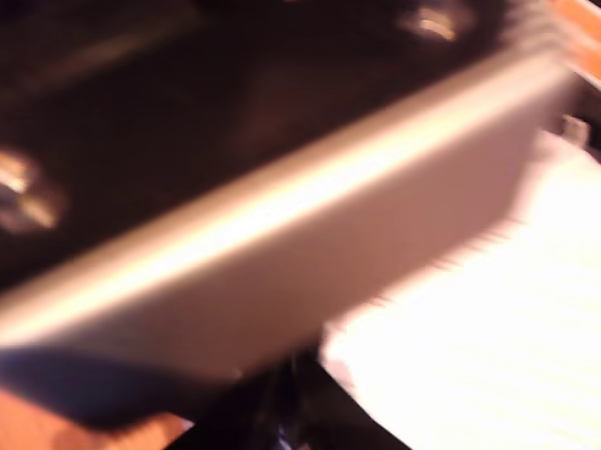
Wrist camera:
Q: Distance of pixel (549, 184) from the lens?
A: about 343 mm
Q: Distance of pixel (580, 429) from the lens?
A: about 257 mm
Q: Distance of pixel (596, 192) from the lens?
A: about 337 mm
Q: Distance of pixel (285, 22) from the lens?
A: about 58 mm
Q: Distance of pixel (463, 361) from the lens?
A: about 278 mm
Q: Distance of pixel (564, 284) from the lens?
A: about 302 mm
